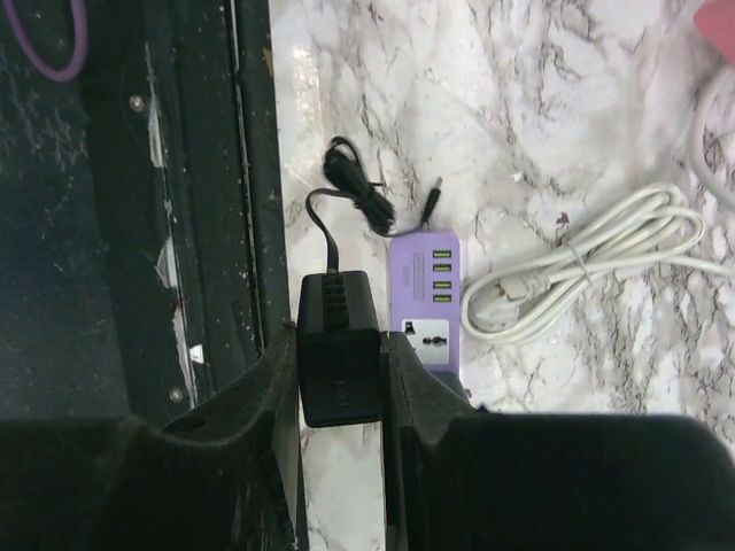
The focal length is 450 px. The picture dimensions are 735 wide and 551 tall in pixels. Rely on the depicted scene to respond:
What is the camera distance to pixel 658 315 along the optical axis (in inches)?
13.05

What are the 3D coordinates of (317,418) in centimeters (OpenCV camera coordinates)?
(-1.6, 4.3, 13.7)

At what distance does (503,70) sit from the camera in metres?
0.312

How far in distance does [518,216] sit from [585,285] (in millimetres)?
67

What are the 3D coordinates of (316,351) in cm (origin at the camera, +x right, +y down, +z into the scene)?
(-1.6, 2.1, 13.1)

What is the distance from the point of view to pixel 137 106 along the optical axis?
0.344 meters

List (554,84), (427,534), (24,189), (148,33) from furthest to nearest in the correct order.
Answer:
(24,189)
(148,33)
(554,84)
(427,534)

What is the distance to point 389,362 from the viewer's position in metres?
0.109

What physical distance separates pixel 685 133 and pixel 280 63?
289 mm

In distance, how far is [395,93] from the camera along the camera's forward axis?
0.323m

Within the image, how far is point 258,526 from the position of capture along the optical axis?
0.071 metres

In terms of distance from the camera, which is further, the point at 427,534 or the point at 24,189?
the point at 24,189

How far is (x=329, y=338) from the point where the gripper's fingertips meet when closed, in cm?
1.9

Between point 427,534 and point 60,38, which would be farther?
point 60,38

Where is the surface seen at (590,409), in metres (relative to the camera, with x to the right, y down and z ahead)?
(0.173, 0.103, 0.351)

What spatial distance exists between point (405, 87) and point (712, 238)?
0.244 metres

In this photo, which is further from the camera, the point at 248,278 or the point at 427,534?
the point at 248,278

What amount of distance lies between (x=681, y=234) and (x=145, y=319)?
421mm

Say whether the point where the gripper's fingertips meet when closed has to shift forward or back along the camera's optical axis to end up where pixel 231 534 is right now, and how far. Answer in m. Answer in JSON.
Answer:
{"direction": "back", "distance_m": 0.085}

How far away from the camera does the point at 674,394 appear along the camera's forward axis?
34.1cm

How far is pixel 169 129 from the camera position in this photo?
347 millimetres

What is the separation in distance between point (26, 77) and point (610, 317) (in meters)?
0.488

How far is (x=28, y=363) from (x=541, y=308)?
1.446 ft

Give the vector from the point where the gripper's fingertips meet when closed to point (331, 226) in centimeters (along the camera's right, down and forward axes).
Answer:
(-2.5, -5.9, 19.8)

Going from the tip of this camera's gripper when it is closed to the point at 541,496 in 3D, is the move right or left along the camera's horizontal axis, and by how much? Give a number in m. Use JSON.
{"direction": "right", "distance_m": 0.017}

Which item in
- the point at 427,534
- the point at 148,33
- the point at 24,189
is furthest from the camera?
the point at 24,189

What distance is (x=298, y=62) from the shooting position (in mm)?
327
